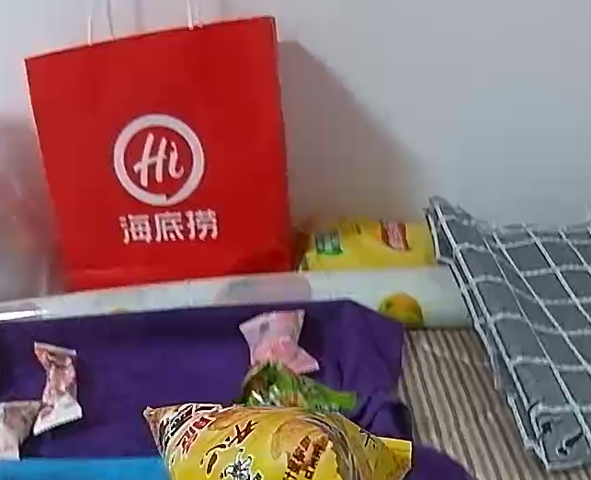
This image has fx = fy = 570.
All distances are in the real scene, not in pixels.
dist the point at (x=531, y=377) to the point at (x=335, y=205)? Answer in a sentence. The estimated distance from the point at (x=335, y=205) to the point at (x=531, y=377) is 0.327m.
Which sits in front relative to the camera, the point at (x=100, y=373) or the point at (x=517, y=28)? Answer in a sentence. Checking the point at (x=100, y=373) against the point at (x=517, y=28), the one with less depth is the point at (x=100, y=373).
Which of these two is further from the camera: the point at (x=335, y=205), the point at (x=236, y=39)? Answer in a sentence. In this photo, of the point at (x=335, y=205) and the point at (x=236, y=39), the more distant one is the point at (x=335, y=205).
